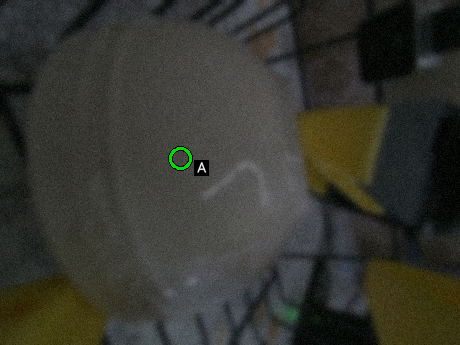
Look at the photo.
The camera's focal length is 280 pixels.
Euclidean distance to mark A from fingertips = 48 millimeters.
